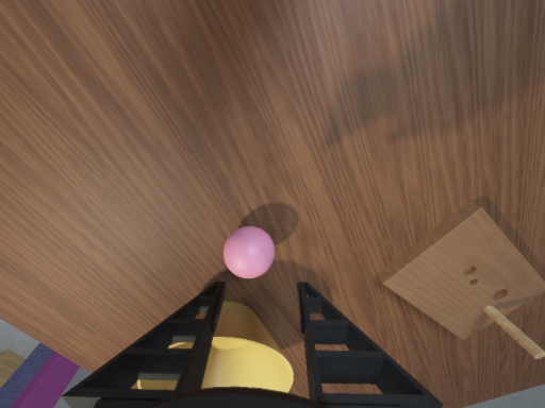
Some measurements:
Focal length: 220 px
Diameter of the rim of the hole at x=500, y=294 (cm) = 1.8
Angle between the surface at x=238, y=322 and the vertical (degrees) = 28
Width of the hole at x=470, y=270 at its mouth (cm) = 1.4
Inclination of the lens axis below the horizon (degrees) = 63
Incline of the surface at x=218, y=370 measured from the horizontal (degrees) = 61
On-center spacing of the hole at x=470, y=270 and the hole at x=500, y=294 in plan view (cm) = 7.1
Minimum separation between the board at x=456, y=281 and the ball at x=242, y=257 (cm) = 13.4
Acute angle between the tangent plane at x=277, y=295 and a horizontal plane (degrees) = 0
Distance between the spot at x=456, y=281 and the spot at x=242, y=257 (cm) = 24.9
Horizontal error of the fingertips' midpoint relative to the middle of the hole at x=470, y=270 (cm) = 24.7
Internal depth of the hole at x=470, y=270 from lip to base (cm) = 0.4
